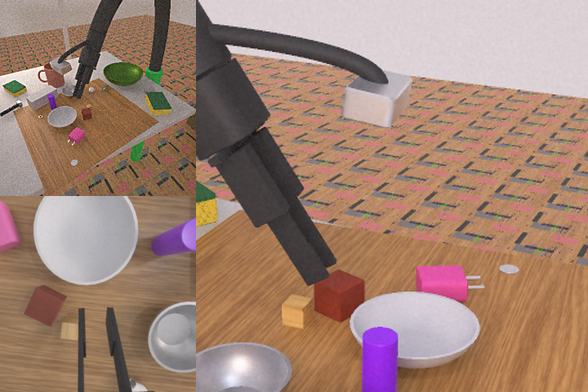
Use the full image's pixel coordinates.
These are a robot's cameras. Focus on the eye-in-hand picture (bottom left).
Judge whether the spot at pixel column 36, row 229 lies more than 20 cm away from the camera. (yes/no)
no
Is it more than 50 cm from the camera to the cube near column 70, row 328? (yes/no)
no
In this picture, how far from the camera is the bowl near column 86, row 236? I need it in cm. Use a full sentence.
Along the camera's viewing axis, the bowl near column 86, row 236 is 19.0 cm out.
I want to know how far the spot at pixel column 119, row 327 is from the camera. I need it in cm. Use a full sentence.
The depth of the spot at pixel column 119, row 327 is 21.3 cm.
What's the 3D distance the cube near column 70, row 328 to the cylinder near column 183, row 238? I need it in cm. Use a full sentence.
The Euclidean distance from the cube near column 70, row 328 to the cylinder near column 183, row 238 measures 14.3 cm.
